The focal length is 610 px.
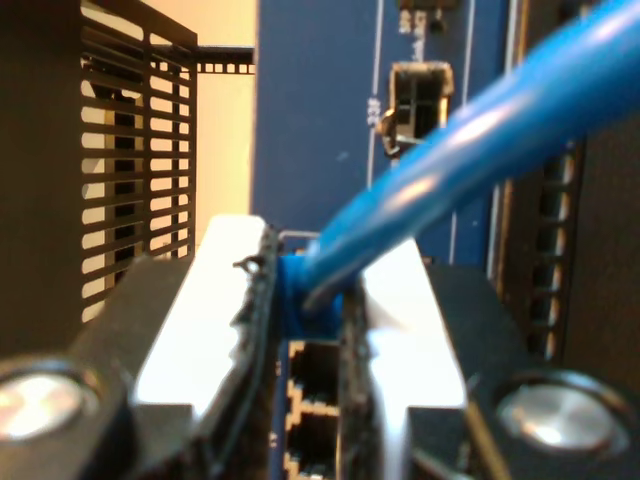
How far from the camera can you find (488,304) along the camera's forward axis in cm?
8.3

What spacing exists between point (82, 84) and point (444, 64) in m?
0.297

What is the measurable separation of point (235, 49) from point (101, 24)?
453mm

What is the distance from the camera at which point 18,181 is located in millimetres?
301

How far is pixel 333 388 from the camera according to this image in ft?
0.422

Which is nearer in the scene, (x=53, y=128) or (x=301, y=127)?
(x=301, y=127)

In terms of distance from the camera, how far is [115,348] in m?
0.073

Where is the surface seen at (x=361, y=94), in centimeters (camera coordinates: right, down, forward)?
(0.7, -2.8, 11.7)

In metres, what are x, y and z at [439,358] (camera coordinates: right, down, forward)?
(0.013, 0.014, 0.071)

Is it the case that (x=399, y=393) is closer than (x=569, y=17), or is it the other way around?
(x=399, y=393)

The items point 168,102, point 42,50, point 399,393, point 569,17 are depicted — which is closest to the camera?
point 399,393

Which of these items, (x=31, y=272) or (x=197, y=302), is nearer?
(x=197, y=302)

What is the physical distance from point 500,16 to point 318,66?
0.035 meters

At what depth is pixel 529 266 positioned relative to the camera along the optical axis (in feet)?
0.348

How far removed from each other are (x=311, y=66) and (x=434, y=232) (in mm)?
40

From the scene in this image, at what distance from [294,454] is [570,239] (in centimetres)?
7.1

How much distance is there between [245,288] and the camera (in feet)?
0.283

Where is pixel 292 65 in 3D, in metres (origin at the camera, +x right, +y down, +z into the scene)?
(-0.007, -0.033, 0.118)

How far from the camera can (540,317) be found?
4.30 inches

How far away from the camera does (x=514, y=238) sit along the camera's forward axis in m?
0.106

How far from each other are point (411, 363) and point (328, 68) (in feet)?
0.221

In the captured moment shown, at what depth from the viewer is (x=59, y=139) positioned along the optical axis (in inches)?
13.15

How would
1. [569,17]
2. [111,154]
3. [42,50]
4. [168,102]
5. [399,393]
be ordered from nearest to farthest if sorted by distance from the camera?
[399,393] < [569,17] < [42,50] < [111,154] < [168,102]
